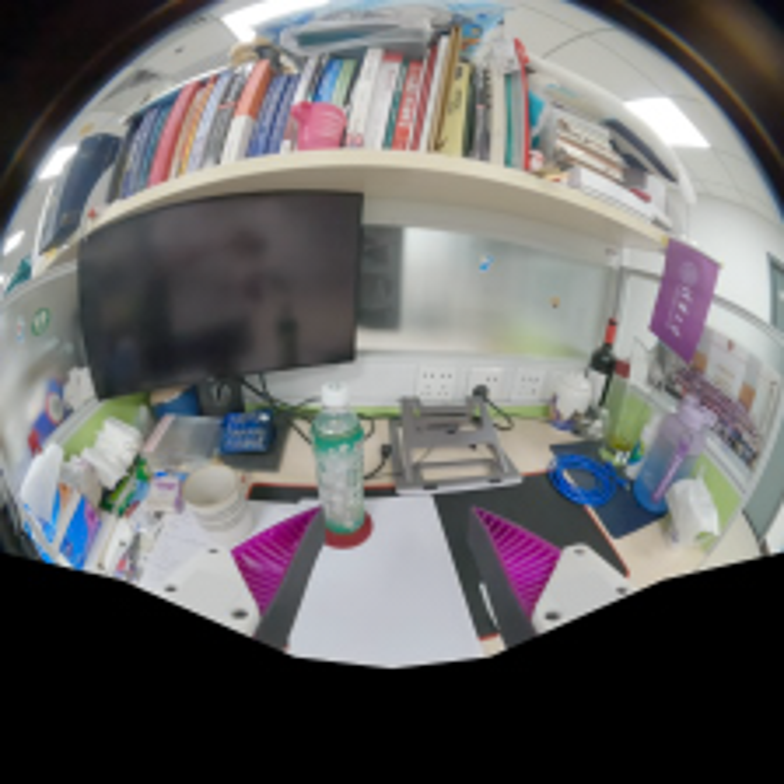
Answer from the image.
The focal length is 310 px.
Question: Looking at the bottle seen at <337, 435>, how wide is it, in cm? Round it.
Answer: I'd say 5 cm.

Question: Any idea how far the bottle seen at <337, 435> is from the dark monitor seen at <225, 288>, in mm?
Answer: roughly 325 mm

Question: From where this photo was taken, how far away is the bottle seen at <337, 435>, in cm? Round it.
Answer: About 32 cm.

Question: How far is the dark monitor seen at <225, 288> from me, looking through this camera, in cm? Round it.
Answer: 43 cm or so.

